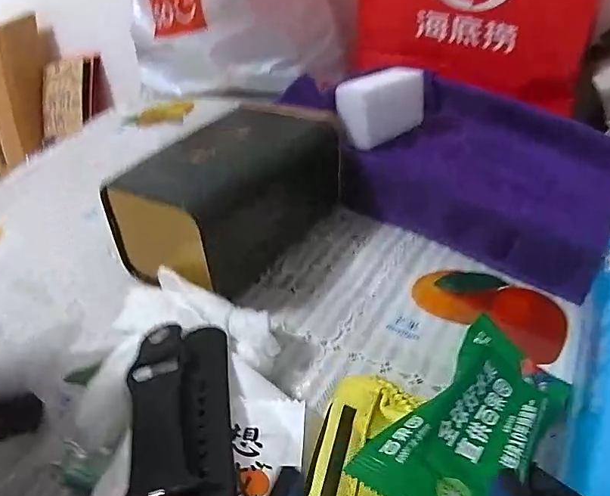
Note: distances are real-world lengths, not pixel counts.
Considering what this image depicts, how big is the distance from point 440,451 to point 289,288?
13.7cm

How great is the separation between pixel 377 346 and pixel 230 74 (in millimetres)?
364

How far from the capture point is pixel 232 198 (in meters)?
0.210

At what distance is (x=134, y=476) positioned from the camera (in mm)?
129

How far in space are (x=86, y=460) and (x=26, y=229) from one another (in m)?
0.236

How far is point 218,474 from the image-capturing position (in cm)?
13.2

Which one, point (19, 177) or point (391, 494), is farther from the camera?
point (19, 177)

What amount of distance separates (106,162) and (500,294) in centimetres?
34.8

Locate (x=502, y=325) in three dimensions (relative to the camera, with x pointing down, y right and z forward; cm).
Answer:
(3.7, 9.8, 21.4)

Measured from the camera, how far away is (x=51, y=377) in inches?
7.98

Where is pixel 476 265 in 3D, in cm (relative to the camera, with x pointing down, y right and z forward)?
(0.8, 9.6, 25.1)

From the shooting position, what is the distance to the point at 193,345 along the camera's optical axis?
0.606 feet

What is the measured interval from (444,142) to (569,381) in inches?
9.76

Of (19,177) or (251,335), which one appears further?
(19,177)

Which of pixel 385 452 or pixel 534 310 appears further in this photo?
pixel 534 310

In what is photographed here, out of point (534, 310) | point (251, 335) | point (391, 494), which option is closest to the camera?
point (391, 494)

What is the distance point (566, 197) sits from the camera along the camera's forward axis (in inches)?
12.13

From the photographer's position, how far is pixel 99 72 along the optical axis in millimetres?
795

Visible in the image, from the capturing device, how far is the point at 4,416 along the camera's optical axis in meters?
0.159

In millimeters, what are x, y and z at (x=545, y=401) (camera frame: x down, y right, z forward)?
(59, 95, 159)

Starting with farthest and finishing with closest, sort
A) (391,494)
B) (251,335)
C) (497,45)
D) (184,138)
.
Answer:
(497,45), (184,138), (251,335), (391,494)

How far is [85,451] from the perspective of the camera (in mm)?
161

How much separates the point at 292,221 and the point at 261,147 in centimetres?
4.5
